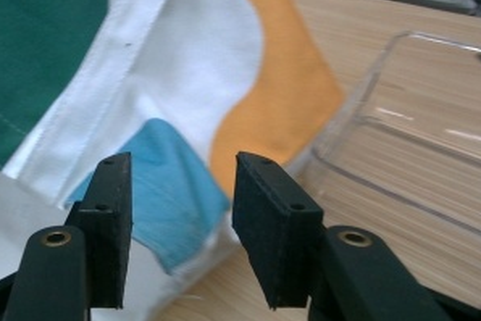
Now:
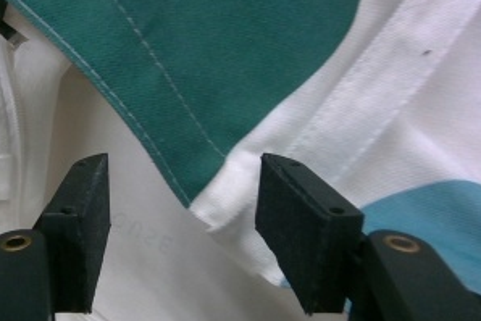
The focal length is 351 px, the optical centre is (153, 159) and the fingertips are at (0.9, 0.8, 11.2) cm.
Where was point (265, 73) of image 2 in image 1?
[48, 74]
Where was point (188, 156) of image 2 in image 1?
out of view
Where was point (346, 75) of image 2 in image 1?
[82, 66]
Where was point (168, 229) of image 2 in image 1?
[25, 199]
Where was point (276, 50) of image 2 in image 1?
[51, 58]
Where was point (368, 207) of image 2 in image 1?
[121, 148]
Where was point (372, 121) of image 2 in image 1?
[104, 92]
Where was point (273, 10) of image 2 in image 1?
[43, 33]
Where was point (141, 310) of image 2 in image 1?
[7, 260]
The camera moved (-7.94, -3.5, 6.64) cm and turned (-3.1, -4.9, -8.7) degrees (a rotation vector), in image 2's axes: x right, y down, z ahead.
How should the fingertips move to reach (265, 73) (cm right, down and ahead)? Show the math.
Match in image 1: (48, 74)
Lens distortion: small
Corrected for the turn = (48, 74) rotated by (3.1, 4.9, 8.7) degrees = (94, 43)
Disparity in x = 94 − 265 = -171 px
Pixels from centre = 94 − 153 = -59 px
Depth = (focal length × move right − pixels from centre × move ahead) / disparity = (351 × (-7.94) − (-59) × 6.64) / (-171) = (-2786.94 − (-391.76)) / (-171) = -2395.18 / (-171) = 14.0 cm
Right of the camera = (x − centre x) × depth / focal length = (265 − 153) × 14.0 / 351 = 4.5 cm
Down from the camera = (y − centre y) × depth / focal length = (73 − 159) × 14.0 / 351 = -3.4 cm
Offset = (right, down, depth) − fingertips = (4.5, -3.4, 14.0) − (0.9, 0.8, 11.2) = (3.6, -4.2, 2.8) cm
Would the fingertips close on that exact spot? no
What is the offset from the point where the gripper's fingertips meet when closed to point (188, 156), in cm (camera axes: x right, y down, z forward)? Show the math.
Match in image 1: out of view, so can't triangulate
Depth by eye ≈ 12.7 cm
Right of the camera = (x − centre x) × depth / focal length = (188 − 153) × 12.7 / 351 = 1.3 cm
Down from the camera = (y − centre y) × depth / focal length = (156 − 159) × 12.7 / 351 = -0.1 cm
Offset = (right, down, depth) − fingertips = (1.3, -0.1, 12.7) − (0.9, 0.8, 11.2) = (0.4, -0.9, 1.5) cm
Would the fingertips close on that exact spot? no
